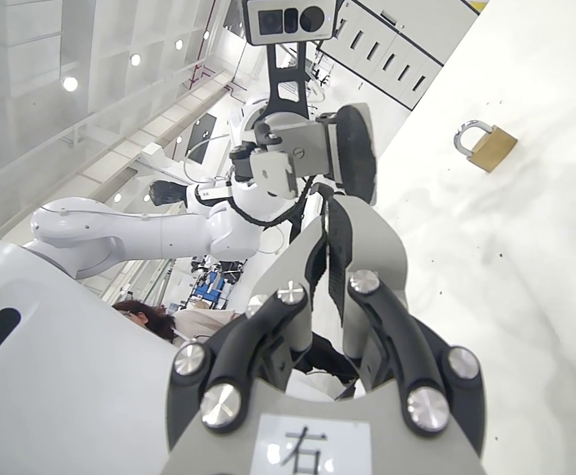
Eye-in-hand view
Q1. How long would a straight line from the spot at [575, 395] to the brass padlock at [492, 149] be?
A1. 8.9 inches

Q2. How long would a straight line from the spot at [54, 451] to the spot at [529, 242] be?
A2. 20.3 inches

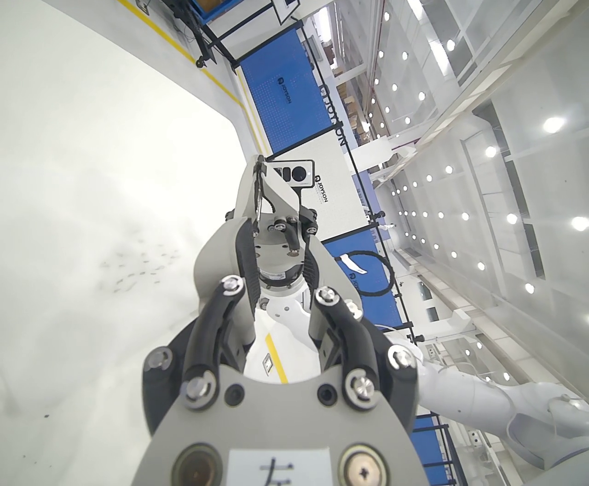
Q3. How long would a straight line from the spot at [287, 280] to the spot at [439, 73] be?
A3. 263.6 inches

Q4. How long would a straight line from the spot at [328, 110] to the spot at [197, 240] be?
A4. 117.7 inches

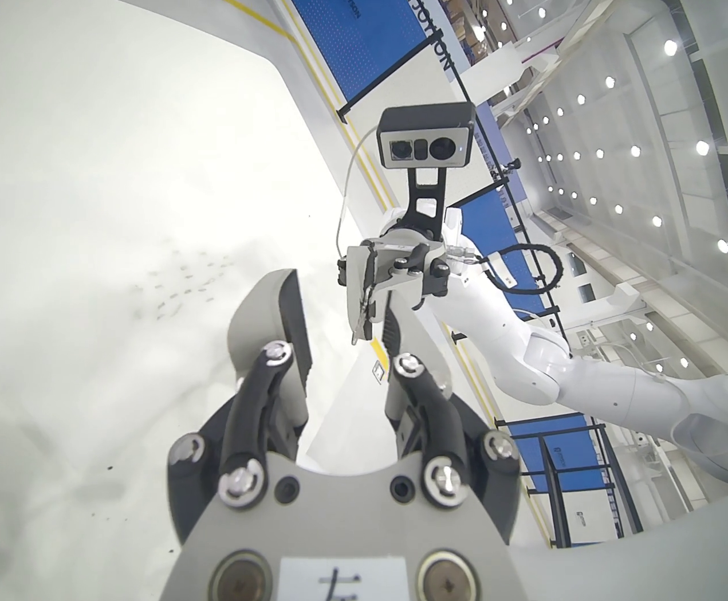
Q5. How long would a straight line from the spot at [103, 514] to the spot at [630, 83] be?
A5. 288.8 inches

Q6. How long would a straight line from the spot at [460, 192] to the spot at [594, 69] be?
A6. 207.3 inches

